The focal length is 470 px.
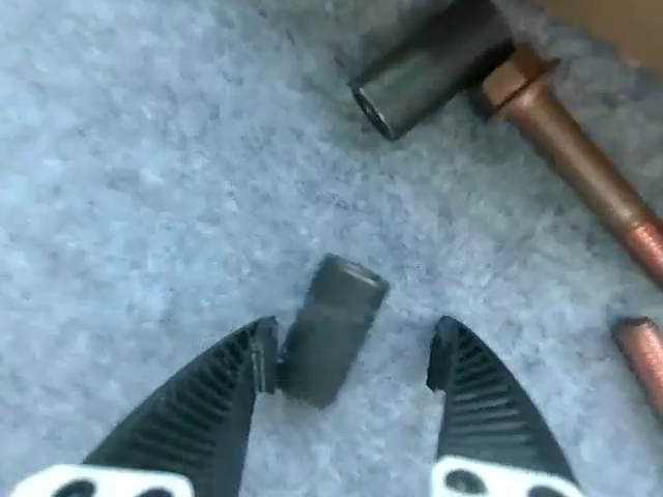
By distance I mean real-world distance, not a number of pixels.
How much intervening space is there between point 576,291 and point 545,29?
68mm

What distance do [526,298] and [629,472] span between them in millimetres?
53

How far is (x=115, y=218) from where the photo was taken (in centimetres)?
14.4

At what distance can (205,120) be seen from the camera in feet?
0.456

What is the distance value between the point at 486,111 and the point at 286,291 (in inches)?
2.90

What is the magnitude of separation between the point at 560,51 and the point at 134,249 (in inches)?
5.13

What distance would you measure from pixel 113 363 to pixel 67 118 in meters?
0.076

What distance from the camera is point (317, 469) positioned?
0.451ft

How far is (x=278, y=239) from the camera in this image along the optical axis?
0.137 m

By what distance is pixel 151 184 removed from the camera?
142 mm

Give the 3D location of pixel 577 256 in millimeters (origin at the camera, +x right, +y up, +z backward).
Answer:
(66, -4, -125)

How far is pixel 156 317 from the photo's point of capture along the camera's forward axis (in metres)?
0.143

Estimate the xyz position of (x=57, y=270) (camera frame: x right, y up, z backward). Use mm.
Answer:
(-84, -9, -147)

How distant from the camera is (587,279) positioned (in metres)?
0.124

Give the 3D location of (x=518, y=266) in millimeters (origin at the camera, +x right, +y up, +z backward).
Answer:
(52, -7, -127)

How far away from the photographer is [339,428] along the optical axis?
136 millimetres

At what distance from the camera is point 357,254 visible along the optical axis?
134 mm

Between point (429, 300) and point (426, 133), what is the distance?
0.152 ft

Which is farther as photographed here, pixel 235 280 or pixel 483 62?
pixel 235 280
